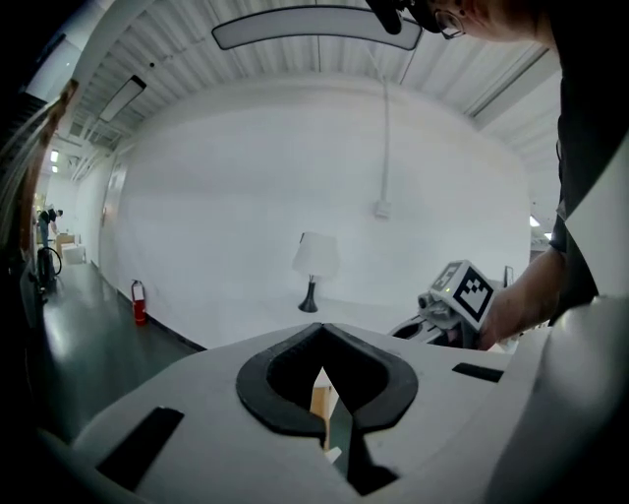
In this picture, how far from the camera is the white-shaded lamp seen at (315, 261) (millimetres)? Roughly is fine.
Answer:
Depth: 594 mm.
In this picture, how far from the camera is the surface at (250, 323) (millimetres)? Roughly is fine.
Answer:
Depth: 482 mm.
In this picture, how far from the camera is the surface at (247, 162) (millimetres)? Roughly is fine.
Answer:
Depth: 876 mm.
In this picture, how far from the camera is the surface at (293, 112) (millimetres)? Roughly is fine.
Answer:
Depth: 849 mm.
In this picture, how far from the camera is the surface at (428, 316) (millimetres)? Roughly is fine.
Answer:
Depth: 192 mm.
